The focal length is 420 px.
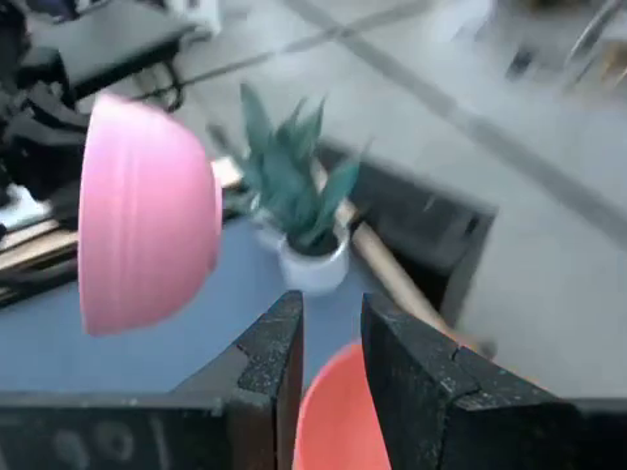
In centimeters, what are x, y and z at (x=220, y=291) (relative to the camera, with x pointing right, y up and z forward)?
(-15.7, -9.5, 70.1)

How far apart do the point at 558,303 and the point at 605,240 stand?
39.5 cm

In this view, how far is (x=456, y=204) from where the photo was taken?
1.185m

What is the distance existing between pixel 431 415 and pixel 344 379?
10.50 inches

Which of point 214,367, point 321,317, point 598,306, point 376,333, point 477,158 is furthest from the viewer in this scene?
point 477,158

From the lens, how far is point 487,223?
3.845 ft

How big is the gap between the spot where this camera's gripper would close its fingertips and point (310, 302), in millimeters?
557

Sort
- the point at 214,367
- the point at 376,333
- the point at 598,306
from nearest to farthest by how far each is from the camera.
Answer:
the point at 214,367
the point at 376,333
the point at 598,306

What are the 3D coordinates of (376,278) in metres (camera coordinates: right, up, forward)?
(0.100, -0.069, 0.680)

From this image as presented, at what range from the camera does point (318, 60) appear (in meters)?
2.877

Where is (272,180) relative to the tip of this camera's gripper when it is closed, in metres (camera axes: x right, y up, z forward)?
(-0.062, 0.094, 0.477)

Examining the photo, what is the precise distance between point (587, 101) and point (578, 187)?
2.265ft

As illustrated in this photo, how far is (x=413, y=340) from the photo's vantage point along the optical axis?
0.077 meters

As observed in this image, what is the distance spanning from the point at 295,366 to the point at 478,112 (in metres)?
2.529

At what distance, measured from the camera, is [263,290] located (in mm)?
698

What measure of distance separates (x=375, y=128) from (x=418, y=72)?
0.646m

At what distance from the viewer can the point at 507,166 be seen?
2.060m

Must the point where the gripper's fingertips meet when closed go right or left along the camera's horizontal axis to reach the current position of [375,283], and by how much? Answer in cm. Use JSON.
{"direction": "right", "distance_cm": 9.3}

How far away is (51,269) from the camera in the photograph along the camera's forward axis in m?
0.729

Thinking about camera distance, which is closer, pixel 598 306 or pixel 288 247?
pixel 288 247

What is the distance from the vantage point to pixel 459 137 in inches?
87.70

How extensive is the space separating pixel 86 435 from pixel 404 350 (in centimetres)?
5.4

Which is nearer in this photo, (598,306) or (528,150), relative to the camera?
(598,306)

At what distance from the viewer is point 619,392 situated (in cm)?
134.8

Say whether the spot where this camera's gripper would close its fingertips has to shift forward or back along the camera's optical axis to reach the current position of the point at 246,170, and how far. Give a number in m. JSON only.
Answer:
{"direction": "forward", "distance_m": 0.491}

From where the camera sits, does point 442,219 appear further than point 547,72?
No

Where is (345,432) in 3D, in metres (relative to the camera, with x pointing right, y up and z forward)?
(0.024, -0.152, 0.326)
